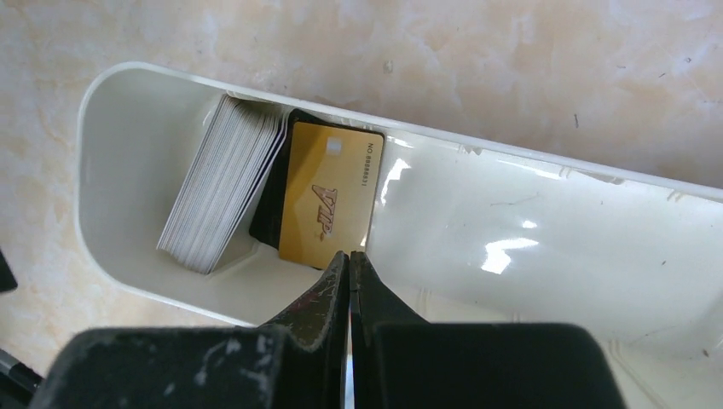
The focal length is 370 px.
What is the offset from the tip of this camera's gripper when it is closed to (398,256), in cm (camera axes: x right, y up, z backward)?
(2.6, -1.0, -7.6)

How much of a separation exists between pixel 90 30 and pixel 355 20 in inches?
6.95

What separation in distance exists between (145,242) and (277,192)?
7.6cm

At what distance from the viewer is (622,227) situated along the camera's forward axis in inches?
7.72

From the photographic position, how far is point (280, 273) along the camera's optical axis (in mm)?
216

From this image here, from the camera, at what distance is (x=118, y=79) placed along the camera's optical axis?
6.13 inches

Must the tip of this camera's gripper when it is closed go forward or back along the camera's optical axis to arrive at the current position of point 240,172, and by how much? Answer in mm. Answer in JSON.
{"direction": "forward", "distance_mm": 29}

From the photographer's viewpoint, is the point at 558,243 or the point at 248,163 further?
the point at 558,243

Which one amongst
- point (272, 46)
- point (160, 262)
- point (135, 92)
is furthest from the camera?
point (272, 46)

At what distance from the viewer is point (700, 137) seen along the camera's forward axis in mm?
185

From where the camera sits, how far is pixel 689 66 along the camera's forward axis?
18.0 cm

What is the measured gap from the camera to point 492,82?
198 millimetres

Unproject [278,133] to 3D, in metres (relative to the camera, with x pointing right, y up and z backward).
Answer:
(-0.039, 0.034, -0.172)

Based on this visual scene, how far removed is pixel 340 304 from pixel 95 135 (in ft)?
0.481

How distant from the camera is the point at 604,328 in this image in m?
0.210

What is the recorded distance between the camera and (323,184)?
21.8cm

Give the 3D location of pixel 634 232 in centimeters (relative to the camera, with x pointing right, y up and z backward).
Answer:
(14.6, -1.4, -19.6)

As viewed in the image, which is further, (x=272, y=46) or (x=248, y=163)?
(x=272, y=46)

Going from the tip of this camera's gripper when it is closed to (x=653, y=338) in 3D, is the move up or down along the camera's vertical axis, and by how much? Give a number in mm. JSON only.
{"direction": "down", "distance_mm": 54}

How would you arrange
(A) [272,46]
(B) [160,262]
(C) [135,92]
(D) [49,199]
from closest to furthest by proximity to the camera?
(C) [135,92] → (B) [160,262] → (A) [272,46] → (D) [49,199]

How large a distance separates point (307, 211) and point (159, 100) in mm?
98

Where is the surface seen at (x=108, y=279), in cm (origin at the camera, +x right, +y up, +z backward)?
(-11.8, -3.3, -16.9)

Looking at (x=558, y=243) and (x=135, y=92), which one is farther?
(x=558, y=243)

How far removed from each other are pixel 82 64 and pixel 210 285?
0.603 feet

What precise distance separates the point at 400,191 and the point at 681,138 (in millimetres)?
146

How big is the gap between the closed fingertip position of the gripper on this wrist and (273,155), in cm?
6.3

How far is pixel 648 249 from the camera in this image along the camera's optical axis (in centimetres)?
19.6
